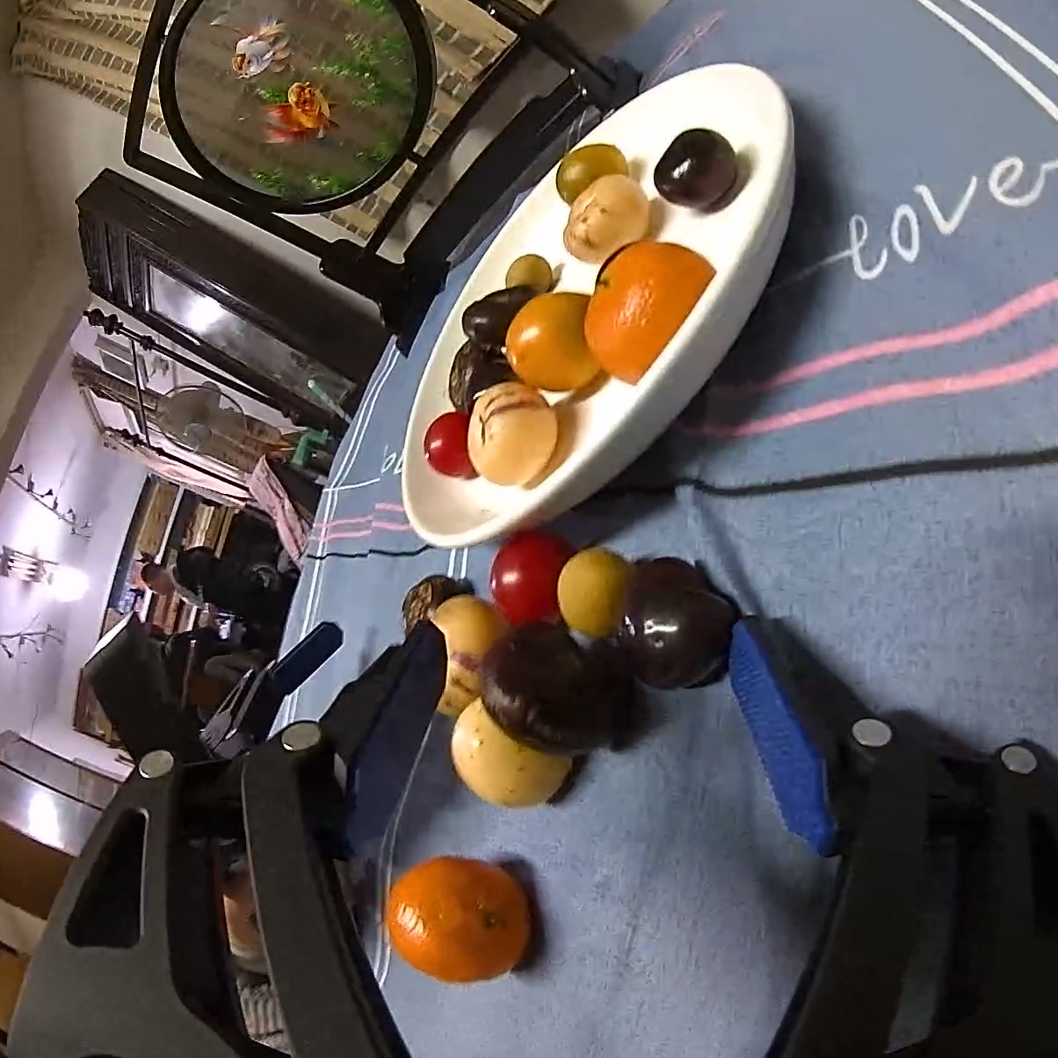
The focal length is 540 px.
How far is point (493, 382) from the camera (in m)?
0.248
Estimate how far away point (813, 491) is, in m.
0.122
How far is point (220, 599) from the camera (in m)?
2.843
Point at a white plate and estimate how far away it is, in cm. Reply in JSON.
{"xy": [731, 99], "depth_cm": 17.9}
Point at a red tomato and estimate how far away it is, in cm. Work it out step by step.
Location: (444, 441)
Opposite edges: (444, 414), (452, 477)
Span in the image = sqrt((452 - 444)^2 + (477 - 414)^2) = 64 px
Real span ≈ 3.1 cm
Distance from the camera = focal length * real span / span in the image = 540 * 3.1 / 64 = 26.2 cm
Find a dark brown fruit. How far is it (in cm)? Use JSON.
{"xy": [697, 171], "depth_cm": 17.5}
